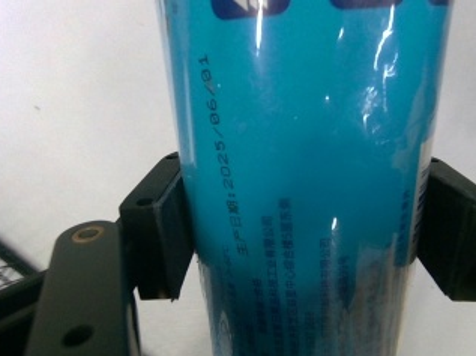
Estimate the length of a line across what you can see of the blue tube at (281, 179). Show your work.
Physical size ≈ 5.6 cm
Endpoints: (185, 179), (425, 179)
Size in pixels = 425 − 185 = 240 px
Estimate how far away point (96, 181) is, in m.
0.22
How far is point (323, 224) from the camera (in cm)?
6.6
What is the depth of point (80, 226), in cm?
7.4
